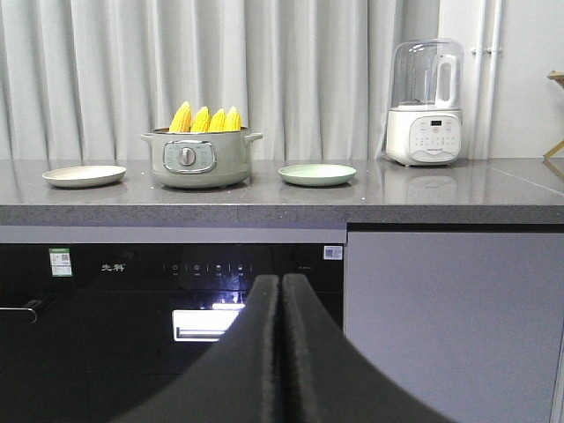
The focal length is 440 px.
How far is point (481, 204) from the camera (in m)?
0.873
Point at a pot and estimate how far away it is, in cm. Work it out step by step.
Position in the image: (189, 159)
Endpoints: (152, 157), (250, 157)
Size in pixels = 250 − 152 = 98 px
Actual size ≈ 22.9 cm
Distance = focal length × actual size ÷ size in pixels = 440 × 22.9 ÷ 98 = 102.8 cm
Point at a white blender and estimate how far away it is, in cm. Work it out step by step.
Position in the image: (424, 137)
Endpoints: (423, 165), (424, 40)
Size in pixels = √((424 − 423)² + (165 − 40)²) = 125 px
Actual size ≈ 36.0 cm
Distance = focal length × actual size ÷ size in pixels = 440 × 36.0 ÷ 125 = 126.7 cm
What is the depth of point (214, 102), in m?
1.480
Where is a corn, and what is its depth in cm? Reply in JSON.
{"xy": [182, 116], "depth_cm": 111.4}
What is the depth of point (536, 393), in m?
0.966
